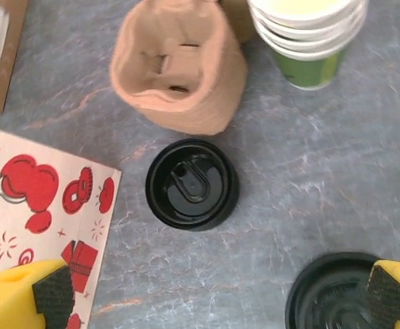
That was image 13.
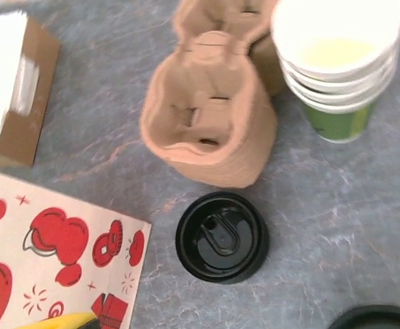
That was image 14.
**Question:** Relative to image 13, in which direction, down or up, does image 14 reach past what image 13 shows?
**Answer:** Up.

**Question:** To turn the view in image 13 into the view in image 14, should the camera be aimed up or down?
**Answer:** Up.

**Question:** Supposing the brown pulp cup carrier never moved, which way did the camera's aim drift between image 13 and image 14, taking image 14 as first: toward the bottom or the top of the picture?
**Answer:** The bottom.

